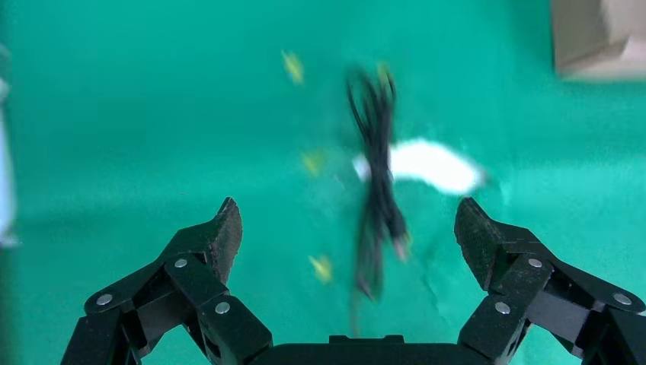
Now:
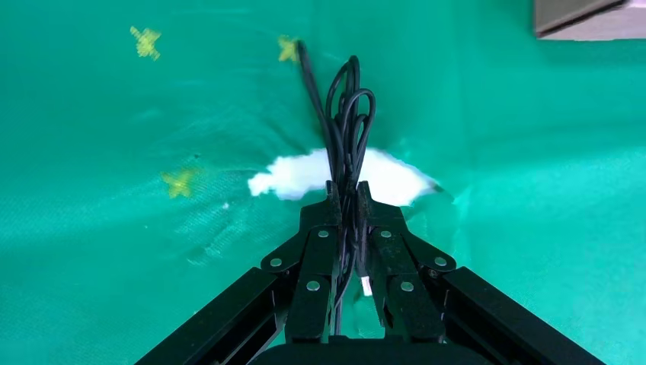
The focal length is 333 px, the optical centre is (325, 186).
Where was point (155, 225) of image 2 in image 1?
[291, 194]
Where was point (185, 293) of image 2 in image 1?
[307, 246]
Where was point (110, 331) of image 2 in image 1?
[254, 270]
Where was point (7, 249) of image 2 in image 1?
[196, 203]
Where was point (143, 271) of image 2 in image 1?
[280, 227]
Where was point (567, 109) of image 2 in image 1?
[584, 129]
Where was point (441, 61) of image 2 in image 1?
[489, 91]
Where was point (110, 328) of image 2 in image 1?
[255, 268]
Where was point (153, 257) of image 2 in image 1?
[288, 217]
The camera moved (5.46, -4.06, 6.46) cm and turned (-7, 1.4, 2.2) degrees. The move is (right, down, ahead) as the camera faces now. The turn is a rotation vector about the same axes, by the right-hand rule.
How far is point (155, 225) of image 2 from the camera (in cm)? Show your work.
Match in image 1: (291, 194)
Lens distortion: small
With the camera's turn undone = (291, 194) rotated by (7, -1.4, -2.2) degrees = (282, 155)
Shift in x = 282 − 155 = 127 px
Pixels from centre = 282 − 325 = -43 px
Depth = (focal length × move right − pixels from centre × move ahead) / shift = (333 × 5.46 − (-43) × 6.46) / 127 = (1818.18 − (-277.78)) / 127 = 2095.96 / 127 = 16.5 cm
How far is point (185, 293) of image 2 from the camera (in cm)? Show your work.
Match in image 1: (307, 246)
Lens distortion: small
With the camera's turn undone = (307, 246) rotated by (7, -1.4, -2.2) degrees = (301, 206)
Shift in x = 301 − 185 = 116 px
Pixels from centre = 301 − 325 = -24 px
Depth = (focal length × move right − pixels from centre × move ahead) / shift = (333 × 5.46 − (-24) × 6.46) / 116 = (1818.18 − (-155.04)) / 116 = 1973.22 / 116 = 17.0 cm
